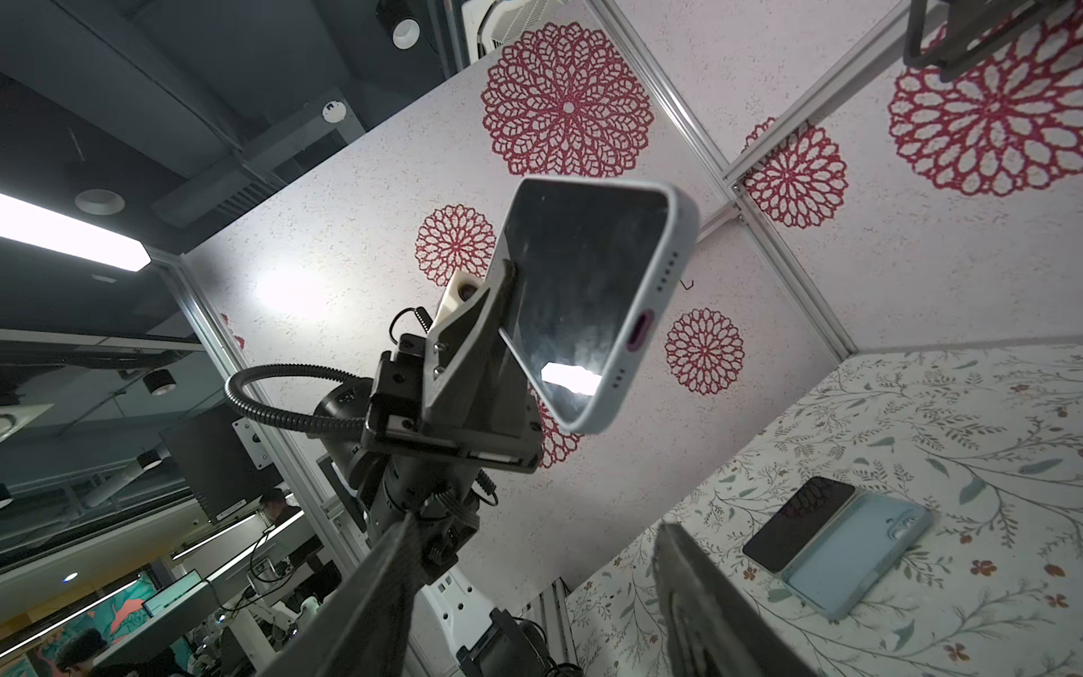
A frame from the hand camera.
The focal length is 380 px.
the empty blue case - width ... 3.0 inches
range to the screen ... 4.8 inches
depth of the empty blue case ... 15.9 inches
